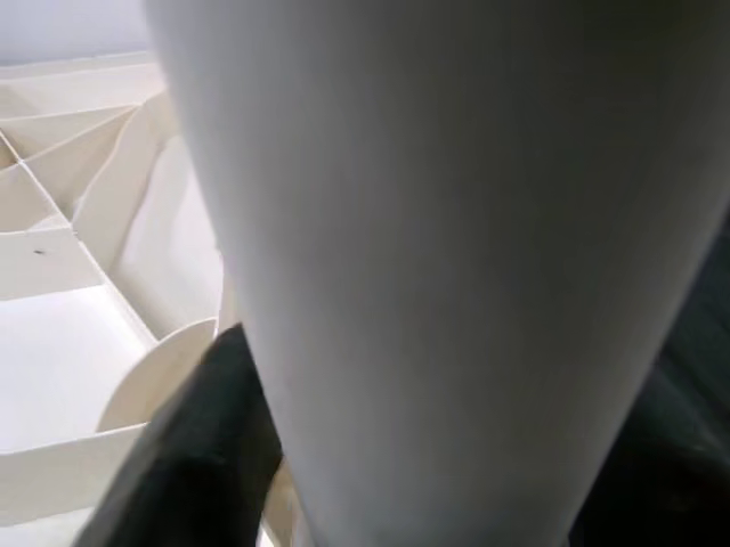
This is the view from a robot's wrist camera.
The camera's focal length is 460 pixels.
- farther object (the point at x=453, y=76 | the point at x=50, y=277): The point at x=50, y=277.
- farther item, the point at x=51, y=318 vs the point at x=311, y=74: The point at x=51, y=318.
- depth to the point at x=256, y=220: 0.049m.
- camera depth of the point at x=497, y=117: 0.038m.
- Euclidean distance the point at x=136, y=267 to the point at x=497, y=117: 0.280m.
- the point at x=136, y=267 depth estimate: 0.275m.
